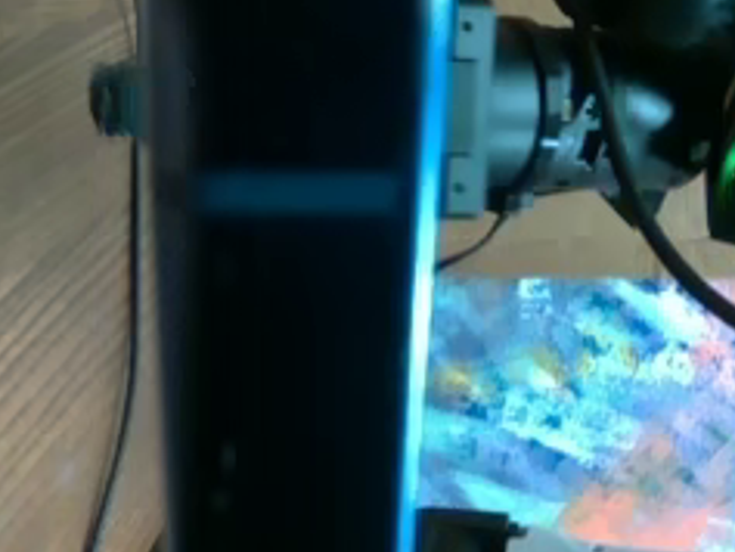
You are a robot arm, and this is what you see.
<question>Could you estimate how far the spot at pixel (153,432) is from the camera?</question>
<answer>19.9 inches</answer>
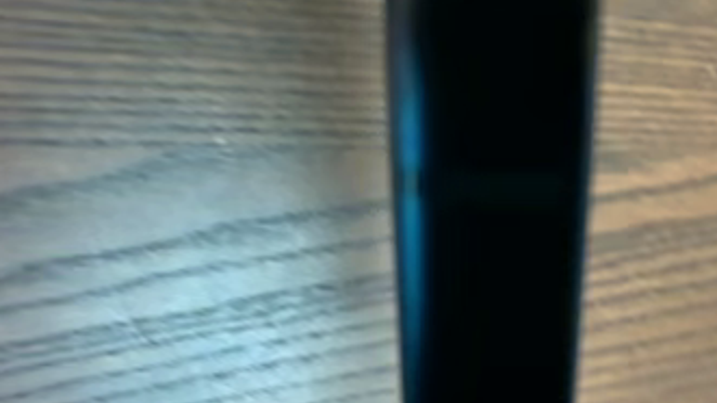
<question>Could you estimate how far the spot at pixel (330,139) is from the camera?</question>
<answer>6.5 inches</answer>
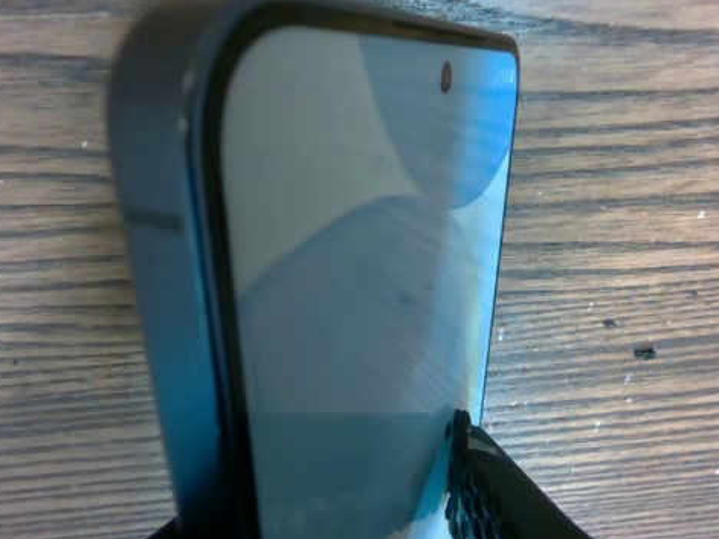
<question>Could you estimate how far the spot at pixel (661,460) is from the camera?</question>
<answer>4.9 inches</answer>
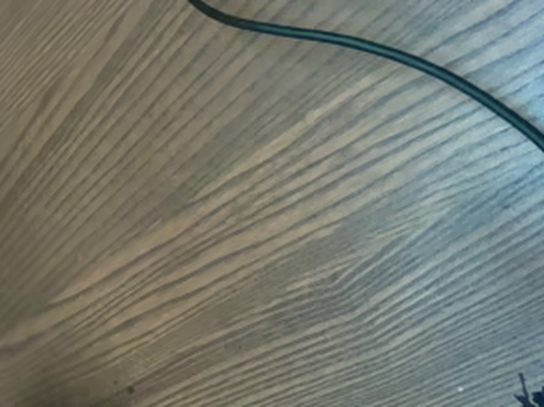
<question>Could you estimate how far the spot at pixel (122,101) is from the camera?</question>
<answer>14.0 inches</answer>
